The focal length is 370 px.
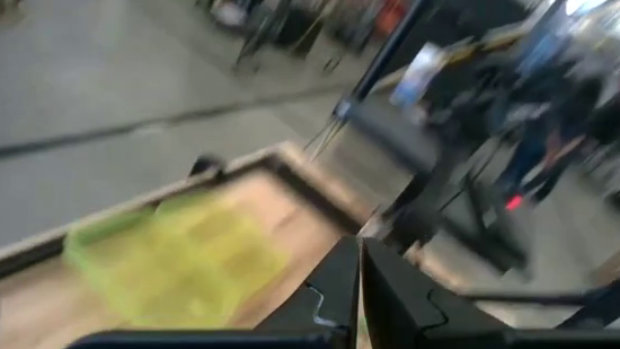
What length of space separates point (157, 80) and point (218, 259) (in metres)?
2.063

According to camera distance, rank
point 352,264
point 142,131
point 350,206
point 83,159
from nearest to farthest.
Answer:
point 352,264, point 350,206, point 83,159, point 142,131

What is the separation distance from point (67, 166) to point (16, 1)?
4.201 feet

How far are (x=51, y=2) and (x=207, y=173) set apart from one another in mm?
2605

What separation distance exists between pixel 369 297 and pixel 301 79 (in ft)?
10.373

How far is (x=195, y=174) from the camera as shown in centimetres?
64.9

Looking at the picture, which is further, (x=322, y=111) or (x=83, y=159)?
(x=322, y=111)

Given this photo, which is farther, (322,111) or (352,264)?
(322,111)

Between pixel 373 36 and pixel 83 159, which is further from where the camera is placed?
pixel 373 36

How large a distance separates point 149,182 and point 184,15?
2.052m

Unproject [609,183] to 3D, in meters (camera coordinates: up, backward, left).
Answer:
(-0.088, -3.455, -2.975)

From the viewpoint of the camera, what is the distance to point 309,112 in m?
2.802

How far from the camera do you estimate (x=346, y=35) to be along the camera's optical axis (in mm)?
3711

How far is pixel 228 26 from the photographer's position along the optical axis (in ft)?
11.179

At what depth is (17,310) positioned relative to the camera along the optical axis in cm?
39.8

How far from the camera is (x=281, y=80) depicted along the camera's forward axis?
2.973 m

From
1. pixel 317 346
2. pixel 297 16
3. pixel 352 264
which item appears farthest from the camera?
pixel 297 16

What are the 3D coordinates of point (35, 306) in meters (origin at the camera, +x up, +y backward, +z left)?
(-0.146, -0.407, 0.302)

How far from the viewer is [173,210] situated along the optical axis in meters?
0.574

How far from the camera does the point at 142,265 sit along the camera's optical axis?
48.6 cm

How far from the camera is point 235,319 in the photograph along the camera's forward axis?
0.482 m

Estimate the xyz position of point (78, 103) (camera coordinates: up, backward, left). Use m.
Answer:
(0.356, -1.893, 1.164)

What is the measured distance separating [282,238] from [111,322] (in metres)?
0.275
